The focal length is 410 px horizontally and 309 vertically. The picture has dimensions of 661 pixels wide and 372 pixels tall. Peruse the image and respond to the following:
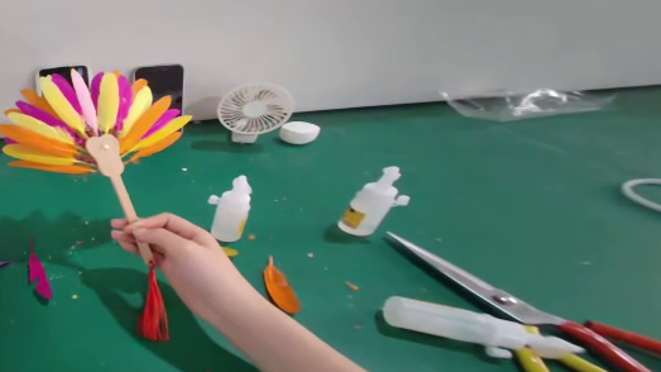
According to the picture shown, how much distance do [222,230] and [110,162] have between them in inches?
6.58

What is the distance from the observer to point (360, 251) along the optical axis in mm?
516

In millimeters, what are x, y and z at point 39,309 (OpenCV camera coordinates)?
(-215, 152, 310)

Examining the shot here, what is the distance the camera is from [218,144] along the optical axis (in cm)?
68.6

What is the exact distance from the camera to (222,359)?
340 mm

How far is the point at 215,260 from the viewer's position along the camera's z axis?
1.054 ft

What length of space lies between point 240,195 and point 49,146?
19.5 centimetres

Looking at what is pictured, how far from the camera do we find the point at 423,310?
0.42 metres

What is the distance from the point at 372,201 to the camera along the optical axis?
50.9 cm

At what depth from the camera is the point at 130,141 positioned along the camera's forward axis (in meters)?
0.35

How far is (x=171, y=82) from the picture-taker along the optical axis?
620 mm

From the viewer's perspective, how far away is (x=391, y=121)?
844 millimetres

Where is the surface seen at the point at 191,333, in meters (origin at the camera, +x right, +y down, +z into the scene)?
(-0.089, 0.161, 0.349)

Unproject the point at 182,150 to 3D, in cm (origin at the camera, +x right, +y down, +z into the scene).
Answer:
(-18.2, -7.4, 65.5)
